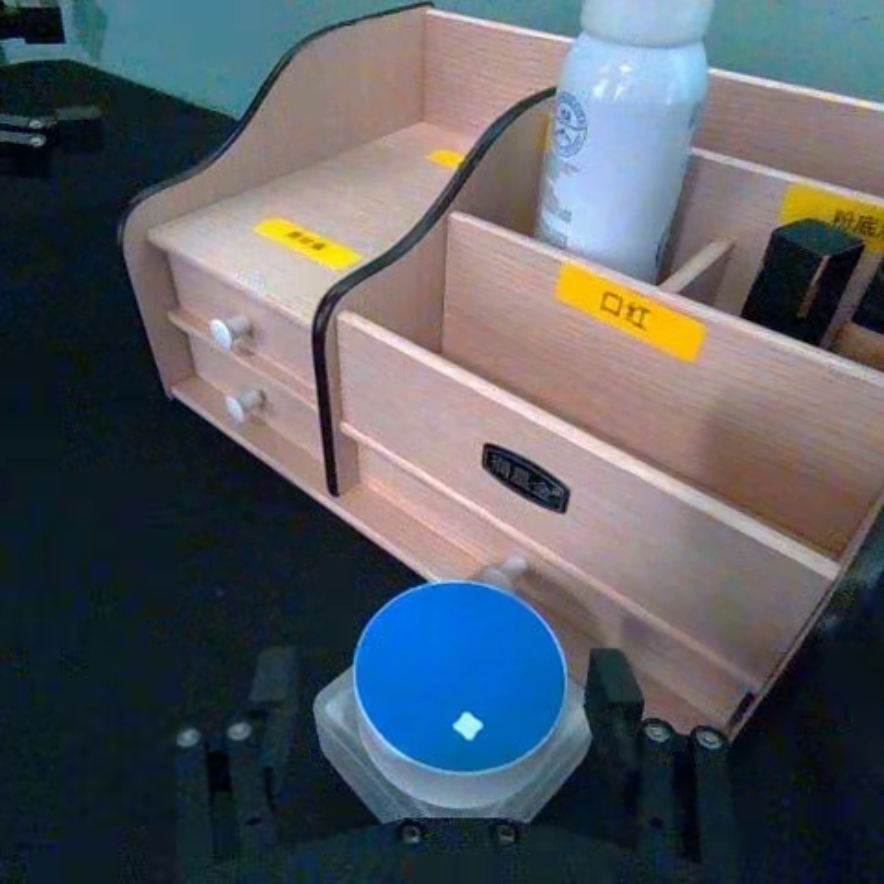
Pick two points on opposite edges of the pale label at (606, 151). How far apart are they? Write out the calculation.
Physical size ≈ 4.4 cm
Opposite edges: (552, 138), (686, 170)
Size in the image = √((686 − 552)² + (170 − 138)²) = 138 px
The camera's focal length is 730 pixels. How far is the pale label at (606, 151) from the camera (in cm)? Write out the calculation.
Distance from the camera = focal length × physical size ÷ size in the image = 730 × 4.4 ÷ 138 = 23.3 cm
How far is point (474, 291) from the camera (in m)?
0.267
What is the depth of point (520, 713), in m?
0.171
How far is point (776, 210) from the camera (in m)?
0.238
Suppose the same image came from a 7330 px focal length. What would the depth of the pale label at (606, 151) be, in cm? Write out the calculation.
Distance from the camera = focal length × physical size ÷ size in the image = 7330 × 4.4 ÷ 138 = 233.7 cm
